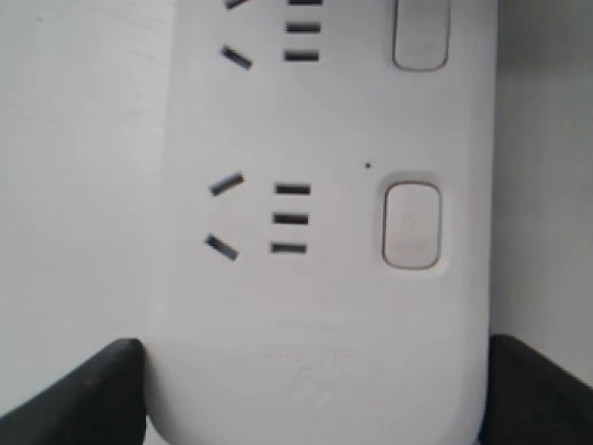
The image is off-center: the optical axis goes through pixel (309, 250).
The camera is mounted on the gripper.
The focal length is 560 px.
1. How far is the power strip from the closed-fingertip point along each camera axis (x right, y down, z forward)? Report x, y, z in m, measured from the fingertips.
[0.000, -0.013, -0.009]
2. Relative to the gripper's fingertips, what are the x, y and z of the switch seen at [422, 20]? Camera axes x right, y down, z forward; units m.
[0.022, -0.080, 0.000]
